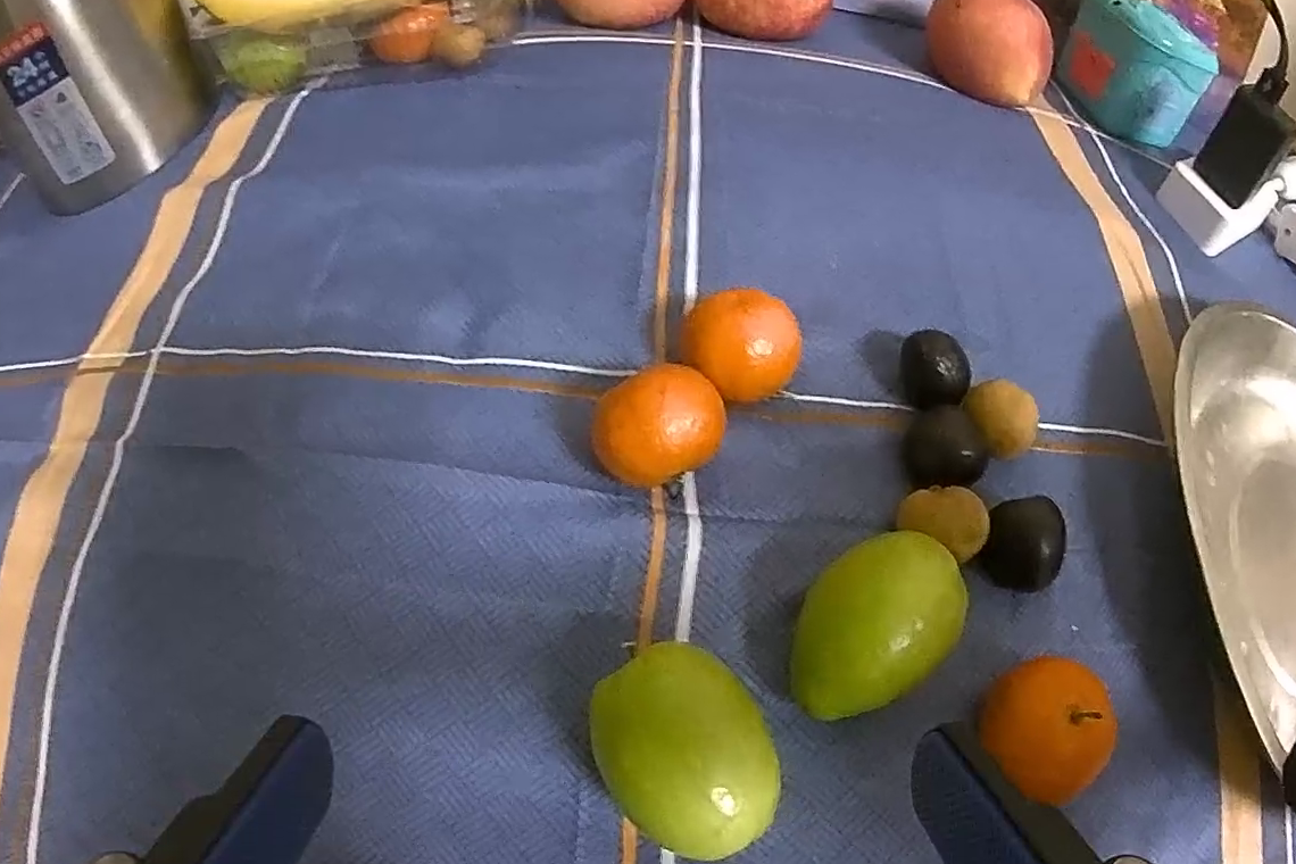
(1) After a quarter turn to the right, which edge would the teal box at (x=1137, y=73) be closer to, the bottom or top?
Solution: Bottom
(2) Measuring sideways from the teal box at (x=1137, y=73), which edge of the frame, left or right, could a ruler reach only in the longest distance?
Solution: Left
